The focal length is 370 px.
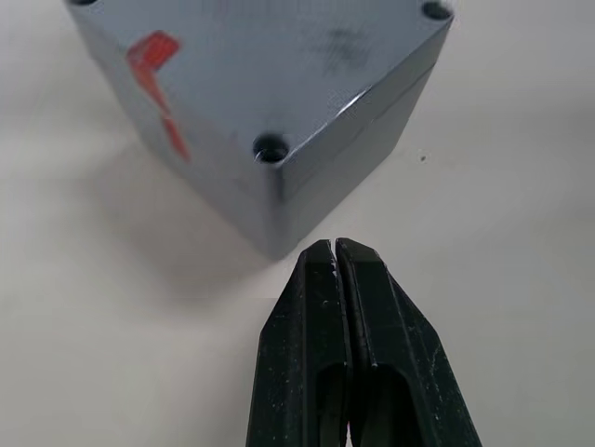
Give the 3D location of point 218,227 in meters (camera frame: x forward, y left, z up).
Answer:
(0.137, 0.030, -0.002)

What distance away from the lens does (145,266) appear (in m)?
0.131

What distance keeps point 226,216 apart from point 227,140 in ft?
0.170

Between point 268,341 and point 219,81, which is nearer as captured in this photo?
point 268,341

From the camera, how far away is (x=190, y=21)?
0.097 metres

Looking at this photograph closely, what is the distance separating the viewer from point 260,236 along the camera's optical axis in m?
0.118

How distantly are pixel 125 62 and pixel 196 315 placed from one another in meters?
0.080

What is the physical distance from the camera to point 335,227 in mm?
136

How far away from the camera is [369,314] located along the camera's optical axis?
63 millimetres

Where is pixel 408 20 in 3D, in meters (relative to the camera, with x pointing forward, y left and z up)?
(0.099, -0.030, 0.055)

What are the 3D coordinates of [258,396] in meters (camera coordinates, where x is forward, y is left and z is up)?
(0.054, 0.006, -0.026)

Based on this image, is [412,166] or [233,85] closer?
[233,85]

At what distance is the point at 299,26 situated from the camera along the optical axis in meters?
0.098

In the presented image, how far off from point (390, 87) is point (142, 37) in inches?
2.64

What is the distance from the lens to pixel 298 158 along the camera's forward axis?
86 mm

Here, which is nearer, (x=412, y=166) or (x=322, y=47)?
(x=322, y=47)

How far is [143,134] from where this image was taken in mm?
140

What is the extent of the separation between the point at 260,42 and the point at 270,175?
0.038 meters

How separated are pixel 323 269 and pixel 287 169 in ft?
0.082

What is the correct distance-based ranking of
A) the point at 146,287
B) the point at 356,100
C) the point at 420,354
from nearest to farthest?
the point at 420,354, the point at 356,100, the point at 146,287

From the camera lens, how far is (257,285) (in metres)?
0.128

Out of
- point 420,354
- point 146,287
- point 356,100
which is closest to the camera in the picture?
point 420,354

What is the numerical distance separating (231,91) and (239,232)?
0.194ft
